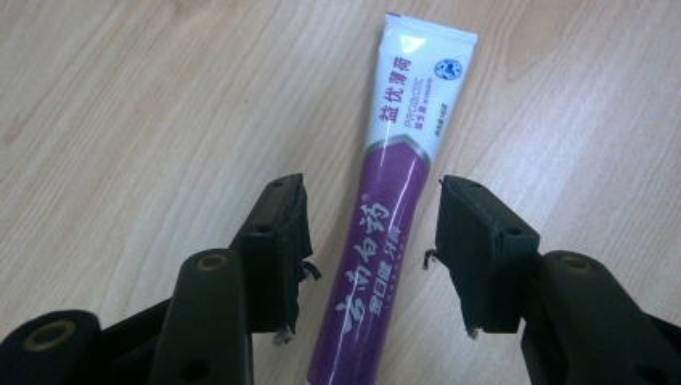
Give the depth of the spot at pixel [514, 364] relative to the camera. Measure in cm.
15.9
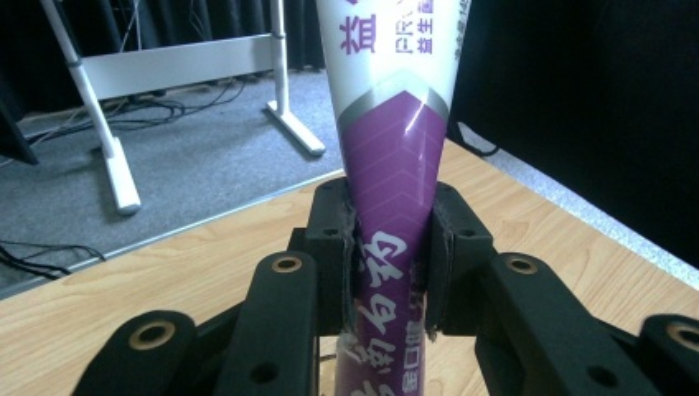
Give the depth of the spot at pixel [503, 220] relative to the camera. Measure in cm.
40.7
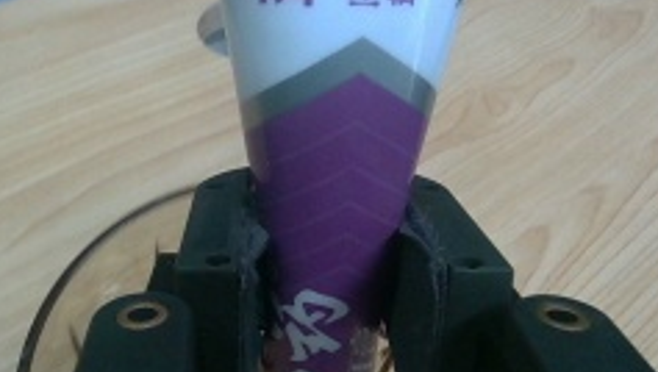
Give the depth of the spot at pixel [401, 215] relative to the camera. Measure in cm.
9.2
